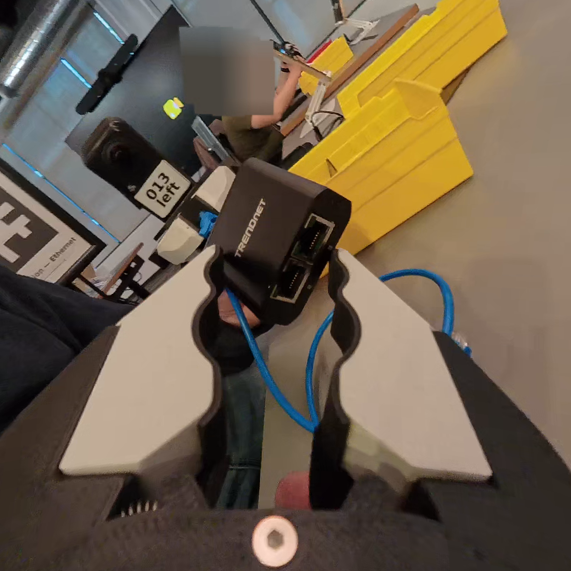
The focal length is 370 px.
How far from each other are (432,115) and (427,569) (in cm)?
41.3

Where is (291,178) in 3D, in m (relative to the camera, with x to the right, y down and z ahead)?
(0.002, -0.040, 0.136)

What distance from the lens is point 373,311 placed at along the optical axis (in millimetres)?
100

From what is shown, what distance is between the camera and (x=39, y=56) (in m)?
3.886

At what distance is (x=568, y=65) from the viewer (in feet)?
1.484

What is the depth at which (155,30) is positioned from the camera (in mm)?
3192

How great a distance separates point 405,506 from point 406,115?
59.1 cm

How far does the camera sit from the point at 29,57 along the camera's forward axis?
12.506 ft

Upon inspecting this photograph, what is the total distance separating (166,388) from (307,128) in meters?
1.552

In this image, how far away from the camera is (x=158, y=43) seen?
10.620 feet

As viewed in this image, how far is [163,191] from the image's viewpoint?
30.6 cm

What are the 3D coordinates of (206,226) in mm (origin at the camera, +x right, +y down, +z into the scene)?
(-38, -28, 171)

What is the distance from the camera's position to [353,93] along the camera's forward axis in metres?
0.888

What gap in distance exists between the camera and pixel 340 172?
1.346 feet

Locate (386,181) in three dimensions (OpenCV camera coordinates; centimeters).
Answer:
(11.1, -11.7, 41.8)
